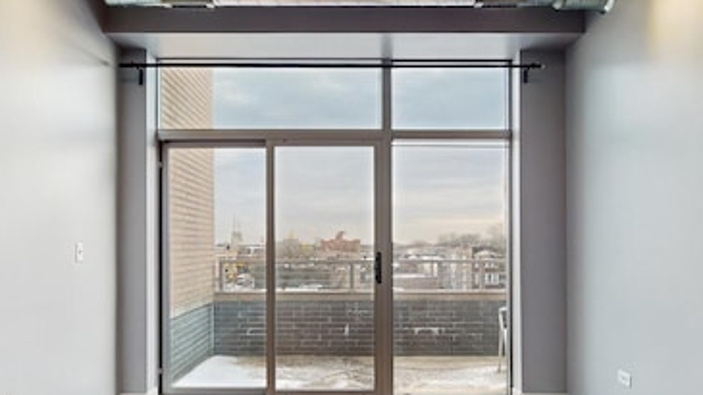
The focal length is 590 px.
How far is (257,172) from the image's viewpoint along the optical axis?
15.7ft

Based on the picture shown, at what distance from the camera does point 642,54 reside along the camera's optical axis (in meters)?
3.42

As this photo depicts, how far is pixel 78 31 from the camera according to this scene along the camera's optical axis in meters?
3.83

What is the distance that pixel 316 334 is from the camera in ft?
15.3

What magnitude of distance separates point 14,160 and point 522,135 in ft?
11.1

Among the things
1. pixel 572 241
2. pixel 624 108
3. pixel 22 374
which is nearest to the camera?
pixel 22 374

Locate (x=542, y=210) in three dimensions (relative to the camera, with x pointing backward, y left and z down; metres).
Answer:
(-4.47, -1.44, 0.11)

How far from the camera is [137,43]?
14.4 ft

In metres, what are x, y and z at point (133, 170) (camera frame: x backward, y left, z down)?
(-4.47, 1.65, -0.19)

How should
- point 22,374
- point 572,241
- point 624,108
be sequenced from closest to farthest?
1. point 22,374
2. point 624,108
3. point 572,241

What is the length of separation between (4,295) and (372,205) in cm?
270

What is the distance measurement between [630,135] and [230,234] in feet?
9.79

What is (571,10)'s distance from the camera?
4145mm

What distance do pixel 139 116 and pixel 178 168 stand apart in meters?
0.51

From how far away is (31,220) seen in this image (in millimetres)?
3172

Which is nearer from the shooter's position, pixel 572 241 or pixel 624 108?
pixel 624 108

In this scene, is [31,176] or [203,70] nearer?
[31,176]

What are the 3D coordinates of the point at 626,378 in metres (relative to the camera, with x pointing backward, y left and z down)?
(-3.46, -1.65, 1.09)

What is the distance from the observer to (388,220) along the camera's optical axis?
4.72 m

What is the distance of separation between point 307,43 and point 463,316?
2.42 metres

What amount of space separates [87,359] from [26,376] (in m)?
0.77

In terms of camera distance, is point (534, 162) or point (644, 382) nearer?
point (644, 382)

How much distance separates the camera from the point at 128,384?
432cm
